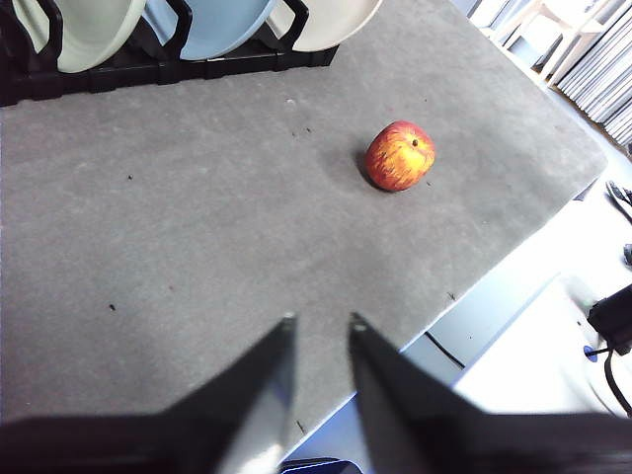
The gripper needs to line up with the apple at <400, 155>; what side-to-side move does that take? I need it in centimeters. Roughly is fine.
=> It's 8 centimeters right.
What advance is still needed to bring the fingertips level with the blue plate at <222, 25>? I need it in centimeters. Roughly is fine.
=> Something like 38 centimeters.
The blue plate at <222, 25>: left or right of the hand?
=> Left, that's it.
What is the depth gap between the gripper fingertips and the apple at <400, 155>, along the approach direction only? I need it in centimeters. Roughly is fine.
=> 36 centimeters.
